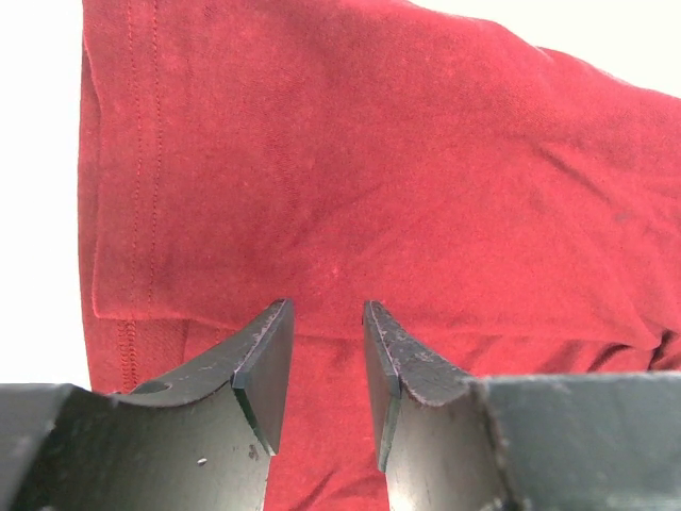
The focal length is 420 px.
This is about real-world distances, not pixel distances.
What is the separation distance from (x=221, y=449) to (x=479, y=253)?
172 millimetres

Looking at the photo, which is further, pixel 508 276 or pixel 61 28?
pixel 508 276

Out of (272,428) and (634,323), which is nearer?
(272,428)

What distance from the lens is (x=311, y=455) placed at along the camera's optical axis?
8.68 inches

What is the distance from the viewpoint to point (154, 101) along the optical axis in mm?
146

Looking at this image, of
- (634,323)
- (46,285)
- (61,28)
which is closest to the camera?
(61,28)

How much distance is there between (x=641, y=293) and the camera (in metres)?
0.250

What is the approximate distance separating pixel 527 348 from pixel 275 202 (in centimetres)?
17.0

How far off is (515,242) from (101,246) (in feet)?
0.625

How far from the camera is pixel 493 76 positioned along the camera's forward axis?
6.79 inches

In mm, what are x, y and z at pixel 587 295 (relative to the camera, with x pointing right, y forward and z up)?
(139, 235, -19)

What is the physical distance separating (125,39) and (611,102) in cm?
21.5

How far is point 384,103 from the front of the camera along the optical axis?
0.171 metres

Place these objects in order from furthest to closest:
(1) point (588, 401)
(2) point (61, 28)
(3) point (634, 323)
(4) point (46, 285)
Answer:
(3) point (634, 323) > (4) point (46, 285) > (2) point (61, 28) > (1) point (588, 401)

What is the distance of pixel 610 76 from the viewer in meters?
0.202

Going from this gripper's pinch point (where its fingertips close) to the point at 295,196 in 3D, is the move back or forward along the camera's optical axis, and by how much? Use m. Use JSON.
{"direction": "forward", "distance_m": 0.025}

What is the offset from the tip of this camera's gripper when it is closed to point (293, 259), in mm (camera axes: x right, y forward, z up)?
(-16, 33, 17)

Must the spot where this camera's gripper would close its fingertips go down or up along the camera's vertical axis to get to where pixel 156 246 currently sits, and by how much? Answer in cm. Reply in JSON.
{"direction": "up", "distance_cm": 2.2}

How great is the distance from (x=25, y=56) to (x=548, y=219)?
23.2 centimetres

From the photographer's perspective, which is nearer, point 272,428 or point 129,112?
point 272,428

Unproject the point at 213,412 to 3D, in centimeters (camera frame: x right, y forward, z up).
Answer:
(-2.0, 6.3, -2.3)

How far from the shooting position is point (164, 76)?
0.144 meters

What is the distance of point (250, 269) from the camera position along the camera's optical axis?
7.01 inches

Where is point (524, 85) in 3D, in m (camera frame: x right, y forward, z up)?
(0.078, 0.179, 0.076)

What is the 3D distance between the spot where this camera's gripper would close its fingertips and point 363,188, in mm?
61

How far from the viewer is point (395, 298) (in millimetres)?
201

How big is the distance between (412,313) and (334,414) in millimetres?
69
